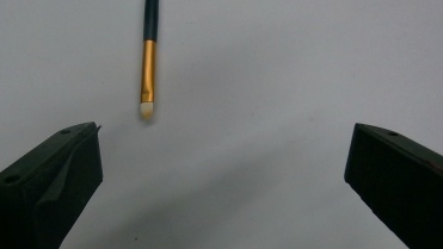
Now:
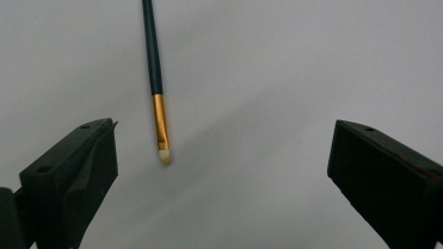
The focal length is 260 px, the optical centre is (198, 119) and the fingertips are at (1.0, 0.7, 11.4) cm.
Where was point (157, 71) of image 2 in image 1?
[153, 17]
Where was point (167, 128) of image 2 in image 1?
[155, 81]
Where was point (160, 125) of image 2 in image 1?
[147, 74]
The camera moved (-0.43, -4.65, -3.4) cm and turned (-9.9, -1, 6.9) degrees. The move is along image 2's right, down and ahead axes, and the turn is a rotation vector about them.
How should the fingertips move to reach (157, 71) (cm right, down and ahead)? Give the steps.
Same point in image 1: (153, 17)
Lens distortion: small
Without the rotation = (153, 17) rotated by (9.9, 1, -6.9) degrees = (138, -32)
Shift in y = -32 - 71 = -103 px
Pixels from centre = -32 - 119 = -151 px
Depth = (focal length · move down - pixels from centre · move ahead) / shift = (260 · (-4.65) - (-151) · (-3.4)) / (-103) = (-1209 - 513.4) / (-103) = -1722.4 / (-103) = 16.7 cm
Right of the camera = (x - centre x) · depth / focal length = (157 - 198) · 16.7 / 260 = -2.6 cm
Down from the camera = (y - centre y) · depth / focal length = (71 - 119) · 16.7 / 260 = -3.1 cm
Offset = (right, down, depth) - fingertips = (-2.6, -3.1, 16.7) - (1.0, 0.7, 11.4) = (-3.6, -3.8, 5.3) cm
Would the fingertips close on that exact spot? no
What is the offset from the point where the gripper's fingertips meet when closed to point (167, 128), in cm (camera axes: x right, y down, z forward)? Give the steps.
Same point in image 1: (155, 81)
Lens distortion: small
Without the rotation = (155, 81) rotated by (9.9, 1, -6.9) degrees = (151, 39)
Shift in y = 39 - 128 = -89 px
Pixels from centre = 39 - 119 = -80 px
Depth = (focal length · move down - pixels from centre · move ahead) / shift = (260 · (-4.65) - (-80) · (-3.4)) / (-89) = (-1209 - 272) / (-89) = -1481 / (-89) = 16.6 cm
Right of the camera = (x - centre x) · depth / focal length = (167 - 198) · 16.6 / 260 = -2.0 cm
Down from the camera = (y - centre y) · depth / focal length = (128 - 119) · 16.6 / 260 = 0.6 cm
Offset = (right, down, depth) - fingertips = (-2.0, 0.6, 16.6) - (1.0, 0.7, 11.4) = (-3.0, -0.1, 5.2) cm
Would the fingertips close on that exact spot? no
